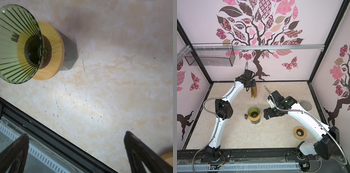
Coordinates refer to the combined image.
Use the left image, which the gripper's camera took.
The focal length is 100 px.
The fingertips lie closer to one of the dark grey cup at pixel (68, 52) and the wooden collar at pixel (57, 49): the wooden collar.
